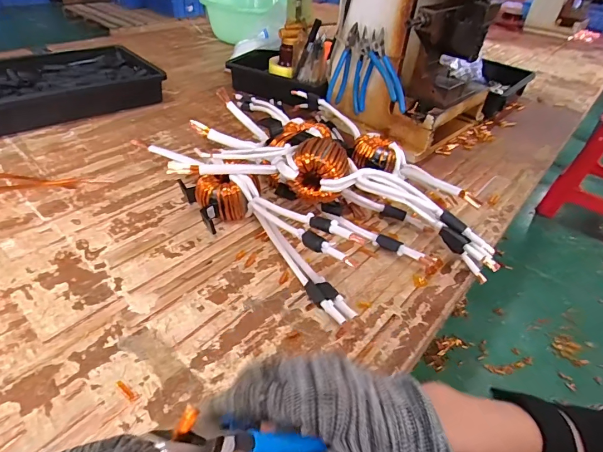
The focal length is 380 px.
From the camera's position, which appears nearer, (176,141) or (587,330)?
(176,141)

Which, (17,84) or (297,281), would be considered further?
(17,84)

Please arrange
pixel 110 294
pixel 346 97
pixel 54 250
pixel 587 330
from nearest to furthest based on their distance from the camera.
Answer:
pixel 110 294 → pixel 54 250 → pixel 346 97 → pixel 587 330

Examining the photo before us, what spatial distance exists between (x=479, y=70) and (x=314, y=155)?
0.801 m

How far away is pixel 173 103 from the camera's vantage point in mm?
835

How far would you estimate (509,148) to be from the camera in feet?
2.705

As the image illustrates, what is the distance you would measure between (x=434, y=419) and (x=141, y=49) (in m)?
1.244

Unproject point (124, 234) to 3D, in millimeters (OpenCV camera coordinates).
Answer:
(-233, 11, 500)

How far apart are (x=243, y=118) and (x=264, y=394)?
0.546m

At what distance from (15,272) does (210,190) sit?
9.42 inches

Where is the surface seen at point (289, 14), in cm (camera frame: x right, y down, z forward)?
(-3.2, -54.3, 98.5)

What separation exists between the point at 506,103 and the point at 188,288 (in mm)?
915

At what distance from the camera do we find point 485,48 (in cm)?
145.3

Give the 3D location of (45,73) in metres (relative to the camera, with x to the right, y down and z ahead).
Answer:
(-0.542, -0.323, 0.804)

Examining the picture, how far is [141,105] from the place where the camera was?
802 mm

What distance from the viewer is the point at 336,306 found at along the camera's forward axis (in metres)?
0.415

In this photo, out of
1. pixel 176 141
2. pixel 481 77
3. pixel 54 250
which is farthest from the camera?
pixel 481 77

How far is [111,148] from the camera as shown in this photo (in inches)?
26.08

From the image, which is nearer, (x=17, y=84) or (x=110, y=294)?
(x=110, y=294)

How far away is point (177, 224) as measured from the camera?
0.526 m

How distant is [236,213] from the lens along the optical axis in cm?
52.3

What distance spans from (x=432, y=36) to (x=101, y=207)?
0.577 m

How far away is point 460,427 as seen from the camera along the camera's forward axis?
249 mm
